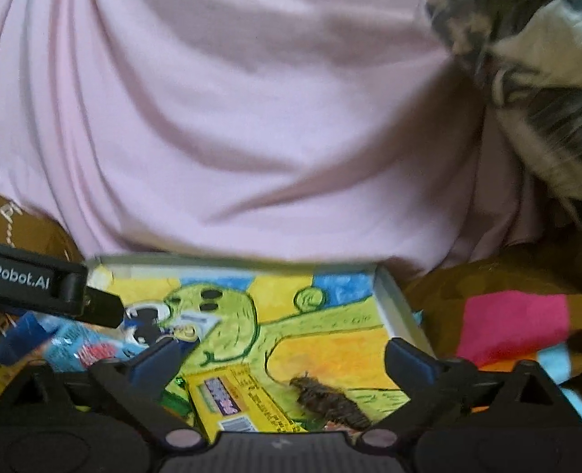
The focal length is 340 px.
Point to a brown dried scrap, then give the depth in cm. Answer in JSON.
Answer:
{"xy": [329, 403], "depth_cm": 19.2}

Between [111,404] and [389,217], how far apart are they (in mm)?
363

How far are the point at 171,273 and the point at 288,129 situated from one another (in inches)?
8.67

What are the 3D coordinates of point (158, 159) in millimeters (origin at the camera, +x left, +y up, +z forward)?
(164, 98, 387)

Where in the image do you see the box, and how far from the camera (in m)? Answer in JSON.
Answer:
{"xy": [397, 308], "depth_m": 0.308}

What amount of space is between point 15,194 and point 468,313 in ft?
1.922

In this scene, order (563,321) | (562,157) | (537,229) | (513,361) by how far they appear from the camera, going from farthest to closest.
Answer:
(537,229) > (562,157) > (513,361) > (563,321)

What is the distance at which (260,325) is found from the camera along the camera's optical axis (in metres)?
0.315

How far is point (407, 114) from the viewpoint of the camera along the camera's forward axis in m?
0.369

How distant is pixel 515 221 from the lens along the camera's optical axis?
350mm

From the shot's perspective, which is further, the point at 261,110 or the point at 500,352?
the point at 261,110

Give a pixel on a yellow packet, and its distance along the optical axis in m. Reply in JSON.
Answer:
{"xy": [230, 403], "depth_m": 0.188}

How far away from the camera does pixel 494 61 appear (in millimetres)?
224

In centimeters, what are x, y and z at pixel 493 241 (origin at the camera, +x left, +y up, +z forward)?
(-24.7, -0.3, 35.5)

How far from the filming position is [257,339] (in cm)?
29.5

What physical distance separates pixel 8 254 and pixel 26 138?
0.445m

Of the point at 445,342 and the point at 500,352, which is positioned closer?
the point at 500,352

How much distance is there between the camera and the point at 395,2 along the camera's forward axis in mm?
354

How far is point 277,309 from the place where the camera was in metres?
0.341

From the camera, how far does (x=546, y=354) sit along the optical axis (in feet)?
0.551
